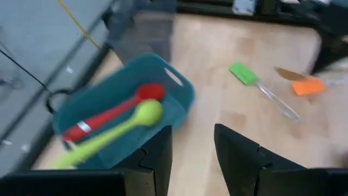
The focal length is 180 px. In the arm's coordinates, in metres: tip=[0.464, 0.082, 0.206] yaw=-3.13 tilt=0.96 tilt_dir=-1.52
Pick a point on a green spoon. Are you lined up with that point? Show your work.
Green spoon: at (117, 130)
Going straight down, the gripper lands at: (190, 185)
Error right in the picture ~ -0.107 m
Error up in the picture ~ 0.067 m
Picture right, in the arm's axes = (cos(yaw), sin(yaw)) = (cos(-3.13), sin(-3.13)) = (-1.000, -0.012)
Picture up, in the arm's axes = (-sin(yaw), cos(yaw)) = (0.012, -1.000)
Move = error right * picture right + error up * picture up = -0.107 * (-1.000, -0.012) + 0.067 * (0.012, -1.000) = (0.108, -0.066) m
Goal = tip + move = (0.464, 0.082) + (0.108, -0.066) = (0.572, 0.016) m
Distance to move = sqrt(0.108**2 + (-0.066)**2) = 0.127 m
Lined up (within 0.02 m)? 0.127 >= 0.02, so no
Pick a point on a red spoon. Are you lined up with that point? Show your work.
Red spoon: at (113, 111)
Going straight down, the gripper lands at: (190, 185)
Error right in the picture ~ -0.131 m
Error up in the picture ~ 0.116 m
Picture right, in the arm's axes = (cos(yaw), sin(yaw)) = (cos(-3.13), sin(-3.13)) = (-1.000, -0.012)
Picture up, in the arm's axes = (-sin(yaw), cos(yaw)) = (0.012, -1.000)
Move = error right * picture right + error up * picture up = -0.131 * (-1.000, -0.012) + 0.116 * (0.012, -1.000) = (0.132, -0.114) m
Goal = tip + move = (0.464, 0.082) + (0.132, -0.114) = (0.596, -0.032) m
Distance to move = sqrt(0.132**2 + (-0.114)**2) = 0.174 m
Lined up (within 0.02 m)? 0.174 >= 0.02, so no
